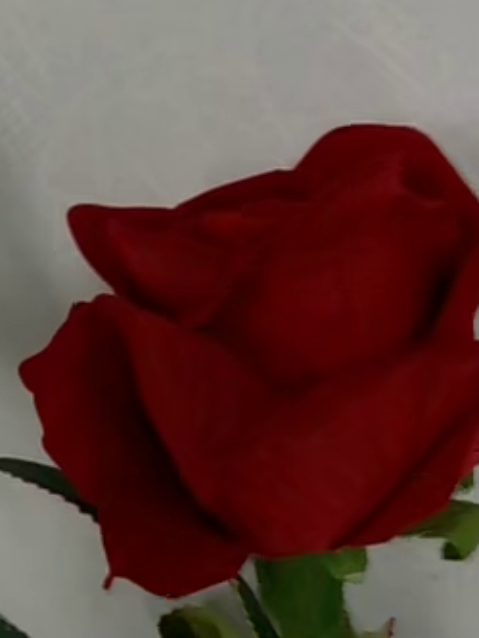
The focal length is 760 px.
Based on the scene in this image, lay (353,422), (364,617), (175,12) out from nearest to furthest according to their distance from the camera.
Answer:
1. (353,422)
2. (175,12)
3. (364,617)

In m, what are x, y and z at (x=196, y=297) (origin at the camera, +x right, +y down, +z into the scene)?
(-0.006, -0.003, 0.105)

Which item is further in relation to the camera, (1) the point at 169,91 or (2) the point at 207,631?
(2) the point at 207,631

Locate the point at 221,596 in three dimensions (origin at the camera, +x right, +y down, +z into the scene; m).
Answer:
(-0.004, 0.066, 0.172)

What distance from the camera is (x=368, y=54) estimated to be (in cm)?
14.5

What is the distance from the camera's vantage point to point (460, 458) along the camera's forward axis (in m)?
0.107

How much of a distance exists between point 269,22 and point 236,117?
1.8cm

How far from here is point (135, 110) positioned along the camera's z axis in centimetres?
15.4

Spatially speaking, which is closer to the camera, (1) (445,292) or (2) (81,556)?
(1) (445,292)

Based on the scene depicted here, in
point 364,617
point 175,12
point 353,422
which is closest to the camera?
point 353,422

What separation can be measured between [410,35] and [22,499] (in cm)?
13.2

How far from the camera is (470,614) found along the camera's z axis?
16.7 cm

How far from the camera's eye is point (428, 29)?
0.467 ft

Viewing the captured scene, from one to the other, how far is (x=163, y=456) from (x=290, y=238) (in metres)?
0.039

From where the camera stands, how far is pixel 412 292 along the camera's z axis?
0.102 metres

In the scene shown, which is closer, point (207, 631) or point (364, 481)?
point (364, 481)

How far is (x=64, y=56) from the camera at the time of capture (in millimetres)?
154

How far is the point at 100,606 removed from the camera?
0.183m

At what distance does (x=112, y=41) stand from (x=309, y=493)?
9.7cm

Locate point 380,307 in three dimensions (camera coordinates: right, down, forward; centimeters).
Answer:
(1.9, -0.1, 10.0)

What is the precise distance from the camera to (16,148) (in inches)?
6.29

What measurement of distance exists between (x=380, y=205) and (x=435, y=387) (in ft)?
0.084
